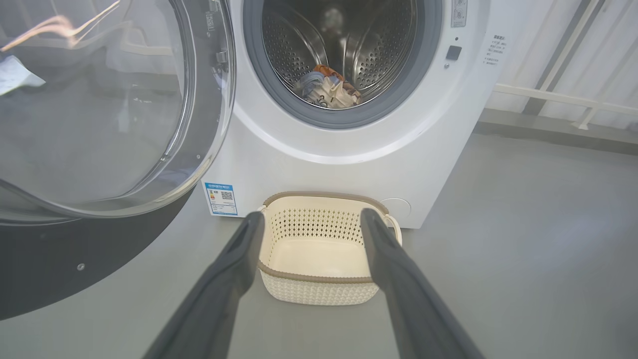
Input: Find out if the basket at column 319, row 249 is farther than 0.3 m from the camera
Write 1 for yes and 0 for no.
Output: 1
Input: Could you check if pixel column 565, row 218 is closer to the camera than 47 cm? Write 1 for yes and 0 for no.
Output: 0
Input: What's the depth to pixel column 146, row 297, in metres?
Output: Roughly 0.462 m from the viewpoint.
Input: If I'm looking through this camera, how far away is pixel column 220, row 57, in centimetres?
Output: Roughly 34.9 cm from the viewpoint.
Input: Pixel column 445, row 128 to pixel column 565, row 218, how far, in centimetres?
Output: That's roughly 67.8 cm.
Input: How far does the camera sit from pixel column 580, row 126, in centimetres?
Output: Roughly 132.5 cm from the viewpoint.
